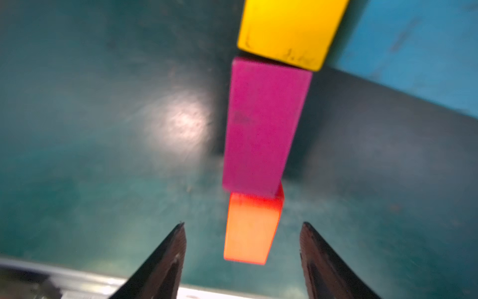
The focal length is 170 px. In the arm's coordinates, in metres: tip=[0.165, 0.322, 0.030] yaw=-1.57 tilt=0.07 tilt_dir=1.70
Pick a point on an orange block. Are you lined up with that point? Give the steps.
Orange block: pixel (254, 212)
Spot straight below the gripper: (240, 223)
Gap right in the picture ≈ 0.009 m
Gap up in the picture ≈ 0.009 m
Picture right, in the arm's axes = (cos(yaw), sin(yaw)) = (cos(-1.57), sin(-1.57)) = (0.001, -1.000)
Picture up, in the arm's axes = (-sin(yaw), cos(yaw)) = (1.000, 0.001)
Move = gap right × picture right + gap up × picture up = 0.009 × (0.001, -1.000) + 0.009 × (1.000, 0.001) = (0.009, -0.009) m
Target = tip + move = (0.165, 0.322) + (0.009, -0.009) = (0.174, 0.313) m
Distance to move = √(0.009² + (-0.009)²) = 0.013 m
Lined up (within 0.02 m)? 0.013 < 0.02, so yes
